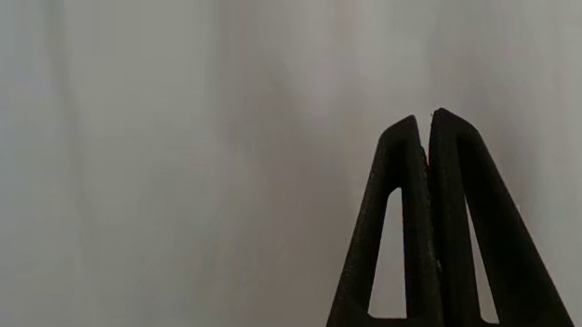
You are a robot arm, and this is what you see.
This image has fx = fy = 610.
**Question:** How distant is the white duvet fabric at (55, 98) from the spot at (77, 255)? In mm, please.
**Answer:** 48 millimetres

**Question:** Range to the white duvet fabric at (55, 98)? In mm, please.
**Answer:** 191 millimetres

**Question:** camera to the spot at (66, 5) distance pls
In mm, please.
**Answer:** 196 millimetres

**Question:** the camera and the spot at (57, 169) less than 300 millimetres apart?
**Answer:** yes

**Question:** What distance is the spot at (564, 22) from the camera at? In mm, please.
**Answer:** 161 millimetres

